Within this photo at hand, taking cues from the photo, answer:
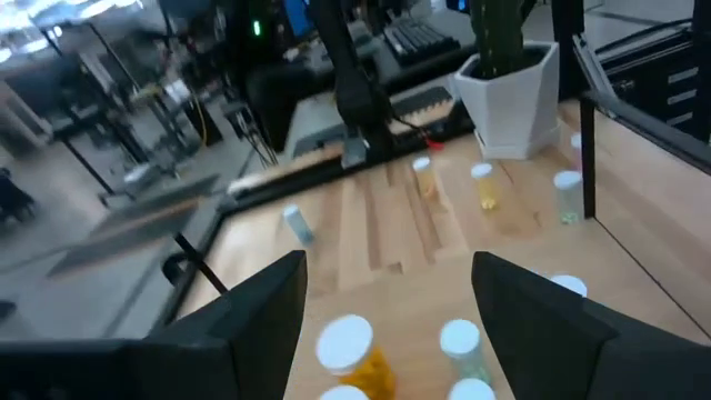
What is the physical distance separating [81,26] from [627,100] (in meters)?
4.93

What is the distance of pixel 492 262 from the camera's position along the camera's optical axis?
0.09 m

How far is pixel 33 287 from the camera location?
114.82 inches

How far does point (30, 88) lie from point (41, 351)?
4444mm

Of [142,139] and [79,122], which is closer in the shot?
[79,122]

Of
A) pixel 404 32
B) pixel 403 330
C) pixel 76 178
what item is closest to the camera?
pixel 403 330

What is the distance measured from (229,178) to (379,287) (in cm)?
310.7

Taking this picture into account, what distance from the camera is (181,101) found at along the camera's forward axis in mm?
4132

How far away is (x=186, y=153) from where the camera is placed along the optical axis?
416.9cm

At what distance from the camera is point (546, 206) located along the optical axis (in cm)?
45.5

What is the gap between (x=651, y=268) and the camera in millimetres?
339

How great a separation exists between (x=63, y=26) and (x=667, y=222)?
16.659 ft

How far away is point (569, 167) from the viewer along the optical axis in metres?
0.50

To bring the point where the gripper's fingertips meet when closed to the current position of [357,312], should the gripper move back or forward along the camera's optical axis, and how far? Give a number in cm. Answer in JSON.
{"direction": "forward", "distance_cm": 26.3}

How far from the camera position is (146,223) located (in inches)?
122.57

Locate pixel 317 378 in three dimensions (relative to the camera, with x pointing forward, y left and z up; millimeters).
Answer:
(327, 38, -160)

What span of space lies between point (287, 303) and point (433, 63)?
92.3cm

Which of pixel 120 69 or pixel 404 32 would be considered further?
pixel 120 69

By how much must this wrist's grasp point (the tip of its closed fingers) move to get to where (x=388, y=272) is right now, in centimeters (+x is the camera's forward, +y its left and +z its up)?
(35.7, -2.8, -7.1)

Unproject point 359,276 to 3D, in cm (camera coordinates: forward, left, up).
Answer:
(48.0, -0.1, -9.7)

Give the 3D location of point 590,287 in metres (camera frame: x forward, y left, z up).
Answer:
(0.299, -0.194, -0.070)

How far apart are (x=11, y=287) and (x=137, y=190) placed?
135.0 centimetres

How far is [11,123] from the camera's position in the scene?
12.556 ft

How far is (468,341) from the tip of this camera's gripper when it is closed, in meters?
0.16

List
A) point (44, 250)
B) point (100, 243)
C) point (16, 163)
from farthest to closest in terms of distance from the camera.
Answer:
point (16, 163) → point (44, 250) → point (100, 243)

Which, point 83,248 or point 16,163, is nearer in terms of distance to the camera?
point 83,248

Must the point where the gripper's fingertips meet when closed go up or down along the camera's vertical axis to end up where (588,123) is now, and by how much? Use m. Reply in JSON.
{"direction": "up", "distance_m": 0.087}
